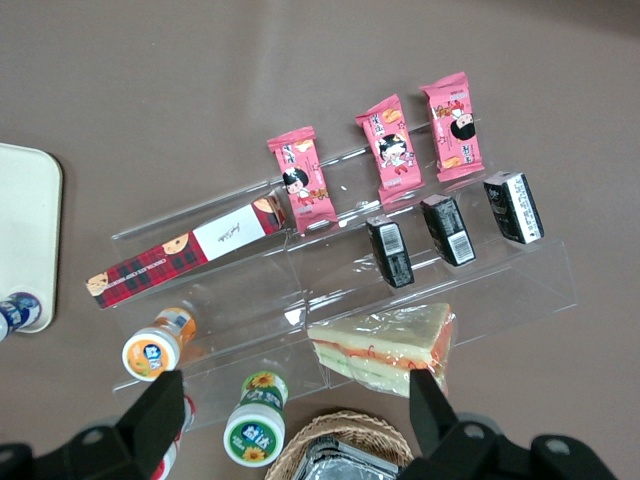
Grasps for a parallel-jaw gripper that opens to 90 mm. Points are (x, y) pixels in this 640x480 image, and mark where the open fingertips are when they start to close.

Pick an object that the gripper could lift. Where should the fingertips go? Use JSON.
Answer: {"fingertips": [[484, 224], [537, 201]]}

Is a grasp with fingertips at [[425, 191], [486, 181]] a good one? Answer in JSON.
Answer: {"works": false, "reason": "slips"}

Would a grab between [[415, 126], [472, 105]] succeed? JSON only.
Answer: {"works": true}

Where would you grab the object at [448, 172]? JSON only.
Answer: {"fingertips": [[416, 134], [474, 109]]}

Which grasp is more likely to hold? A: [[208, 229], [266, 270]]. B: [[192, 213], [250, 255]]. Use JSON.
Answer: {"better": "B", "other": "finger_hits_object"}

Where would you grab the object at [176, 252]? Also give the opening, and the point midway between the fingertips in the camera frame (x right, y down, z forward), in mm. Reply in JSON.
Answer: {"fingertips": [[178, 226], [202, 272]], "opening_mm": 62, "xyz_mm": [-163, 11, 469]}

